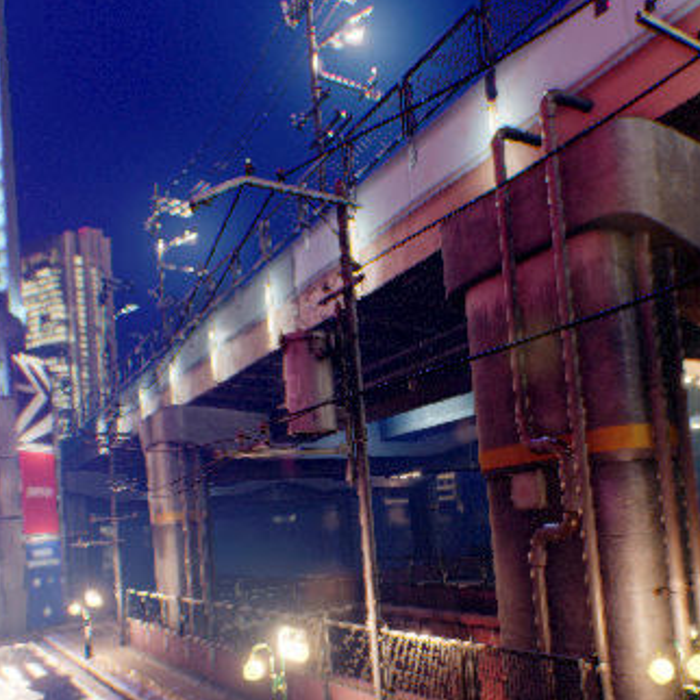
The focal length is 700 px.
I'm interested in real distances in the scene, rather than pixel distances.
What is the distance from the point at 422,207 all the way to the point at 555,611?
28.4 feet

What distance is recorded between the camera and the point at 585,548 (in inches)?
357

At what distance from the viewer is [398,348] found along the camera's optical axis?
21.0 meters

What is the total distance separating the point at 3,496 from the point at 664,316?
34.2 metres

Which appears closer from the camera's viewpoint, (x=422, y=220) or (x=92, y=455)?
(x=422, y=220)

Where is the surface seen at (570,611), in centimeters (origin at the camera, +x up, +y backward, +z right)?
(-392, -959, 331)

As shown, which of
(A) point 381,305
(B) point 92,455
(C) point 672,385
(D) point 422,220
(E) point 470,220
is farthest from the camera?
(B) point 92,455

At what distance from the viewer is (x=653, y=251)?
33.4ft

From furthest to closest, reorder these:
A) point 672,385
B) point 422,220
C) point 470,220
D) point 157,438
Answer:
point 157,438 → point 422,220 → point 470,220 → point 672,385

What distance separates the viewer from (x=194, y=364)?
2773 centimetres

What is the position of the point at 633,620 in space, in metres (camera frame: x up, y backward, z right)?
(-3.71, -8.69, 3.91)

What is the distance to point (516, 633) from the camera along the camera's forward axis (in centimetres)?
1054

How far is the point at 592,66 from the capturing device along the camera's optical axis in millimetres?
11205

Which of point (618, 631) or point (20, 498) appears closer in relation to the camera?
point (618, 631)

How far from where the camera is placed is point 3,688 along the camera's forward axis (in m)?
21.8

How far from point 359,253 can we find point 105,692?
14.3 meters

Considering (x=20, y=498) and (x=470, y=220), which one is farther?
(x=20, y=498)

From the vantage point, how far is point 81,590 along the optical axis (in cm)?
4890

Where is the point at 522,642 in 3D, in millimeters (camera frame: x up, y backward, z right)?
(-4739, -10391, 2811)

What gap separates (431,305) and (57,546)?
2911 cm

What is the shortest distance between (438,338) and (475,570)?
90.4 ft

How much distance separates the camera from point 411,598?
2881 cm

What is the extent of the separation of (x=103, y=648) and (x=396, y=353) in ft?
55.3
